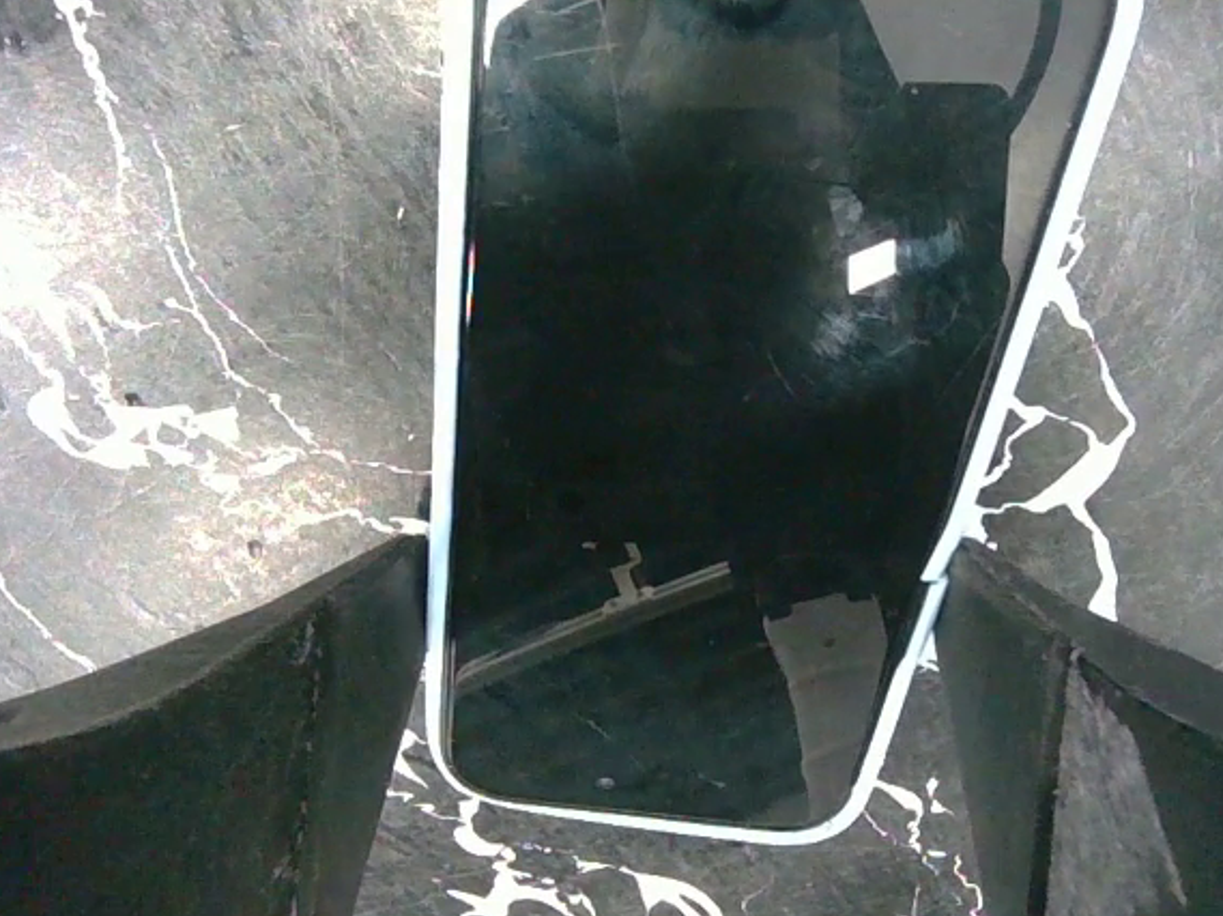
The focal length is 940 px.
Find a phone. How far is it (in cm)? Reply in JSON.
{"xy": [779, 108], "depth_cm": 11.5}
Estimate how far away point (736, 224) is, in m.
0.121
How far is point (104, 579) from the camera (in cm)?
15.4
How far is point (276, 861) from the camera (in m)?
0.097
